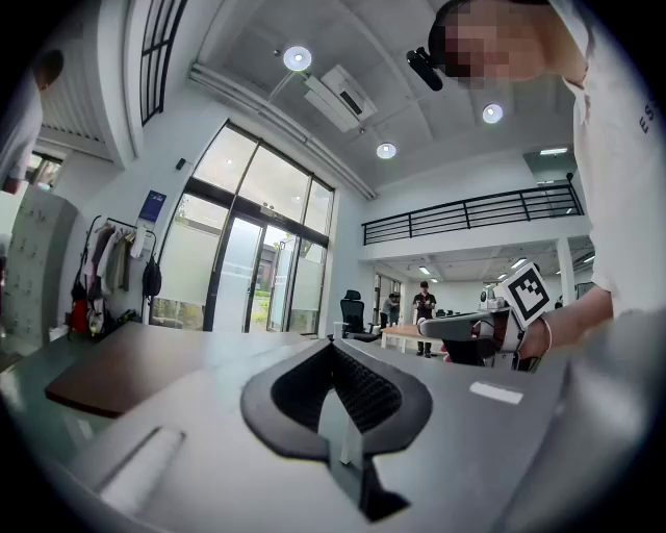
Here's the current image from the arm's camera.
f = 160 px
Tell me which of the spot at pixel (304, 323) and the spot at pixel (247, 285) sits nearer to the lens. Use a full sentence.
Measured from the camera, the closer of the spot at pixel (304, 323) and the spot at pixel (247, 285) is the spot at pixel (247, 285).

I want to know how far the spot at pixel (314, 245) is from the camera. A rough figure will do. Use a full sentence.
The range from the camera to the spot at pixel (314, 245) is 13ft.

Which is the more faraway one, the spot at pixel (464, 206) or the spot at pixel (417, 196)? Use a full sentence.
Ranking the spot at pixel (464, 206) and the spot at pixel (417, 196) by depth, the farther comes out as the spot at pixel (417, 196).

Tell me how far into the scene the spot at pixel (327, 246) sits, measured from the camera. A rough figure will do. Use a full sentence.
The photo places the spot at pixel (327, 246) at a depth of 14ft.

